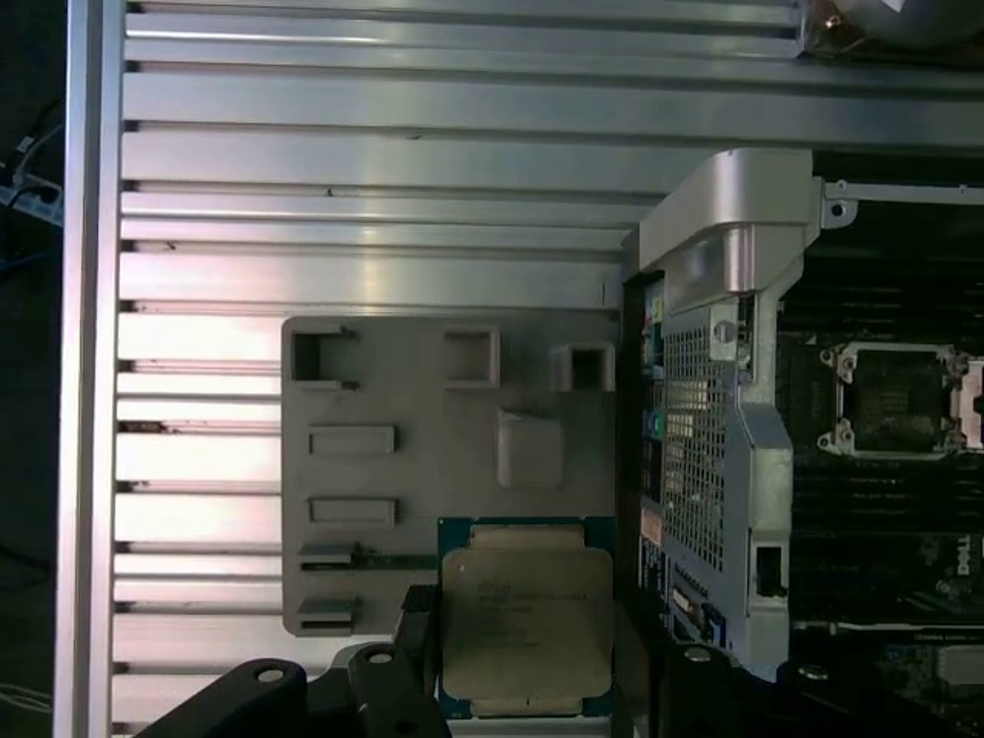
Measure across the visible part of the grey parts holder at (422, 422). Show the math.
Real size ≈ 21.5 cm
Opposite edges: (282, 472), (614, 472)
Size in the image = 614 - 282 = 332 px
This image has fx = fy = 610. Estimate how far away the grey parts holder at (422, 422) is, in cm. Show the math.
Depth = focal length · real size / size in the image = 610 · 21.5 / 332 = 39.5 cm
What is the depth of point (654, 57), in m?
0.412
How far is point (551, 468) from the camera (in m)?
0.260
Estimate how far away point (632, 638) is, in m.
0.134
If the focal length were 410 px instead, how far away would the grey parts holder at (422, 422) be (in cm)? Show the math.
Depth = focal length · real size / size in the image = 410 · 21.5 / 332 = 26.6 cm
